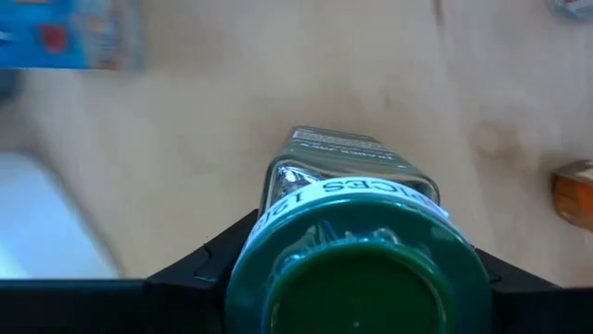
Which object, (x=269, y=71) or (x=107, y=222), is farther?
(x=107, y=222)

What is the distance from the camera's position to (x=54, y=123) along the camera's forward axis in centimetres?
18.6

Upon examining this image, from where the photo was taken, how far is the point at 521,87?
6.09 inches

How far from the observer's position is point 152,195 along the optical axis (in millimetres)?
193

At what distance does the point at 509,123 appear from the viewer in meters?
0.16

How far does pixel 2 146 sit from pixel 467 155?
28.7cm

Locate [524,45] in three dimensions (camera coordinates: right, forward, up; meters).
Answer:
(0.114, 0.149, 0.062)

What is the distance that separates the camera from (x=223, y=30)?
162 mm

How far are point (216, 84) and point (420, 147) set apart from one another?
0.395 ft

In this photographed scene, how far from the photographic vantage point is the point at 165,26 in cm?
16.4

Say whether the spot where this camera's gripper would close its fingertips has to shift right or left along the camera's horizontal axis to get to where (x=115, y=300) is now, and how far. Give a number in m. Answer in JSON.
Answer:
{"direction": "left", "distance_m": 0.032}

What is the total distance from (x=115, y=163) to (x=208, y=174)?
0.06m

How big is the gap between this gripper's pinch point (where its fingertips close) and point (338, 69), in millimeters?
91

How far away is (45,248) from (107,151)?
8.8cm

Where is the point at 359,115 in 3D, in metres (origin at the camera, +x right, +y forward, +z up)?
(0.033, 0.167, 0.030)

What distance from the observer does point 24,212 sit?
7.79 inches

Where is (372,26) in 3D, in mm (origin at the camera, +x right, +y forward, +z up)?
(38, 154, 74)

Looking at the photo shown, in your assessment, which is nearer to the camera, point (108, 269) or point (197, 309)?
point (197, 309)

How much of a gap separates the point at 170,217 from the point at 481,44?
0.21m

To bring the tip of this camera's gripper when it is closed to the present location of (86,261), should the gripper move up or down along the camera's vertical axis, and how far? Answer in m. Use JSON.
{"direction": "down", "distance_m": 0.043}

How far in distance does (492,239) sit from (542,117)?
0.243 feet

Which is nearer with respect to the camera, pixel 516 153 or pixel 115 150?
pixel 516 153

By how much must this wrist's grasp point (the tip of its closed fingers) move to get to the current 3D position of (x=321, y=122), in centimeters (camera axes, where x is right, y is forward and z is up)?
(0.3, 6.0, 4.6)

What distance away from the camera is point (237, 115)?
0.17m

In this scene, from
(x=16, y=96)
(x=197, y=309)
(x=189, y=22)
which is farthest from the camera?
(x=16, y=96)

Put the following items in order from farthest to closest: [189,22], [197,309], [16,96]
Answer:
[16,96] > [189,22] > [197,309]

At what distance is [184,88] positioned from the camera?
172 millimetres
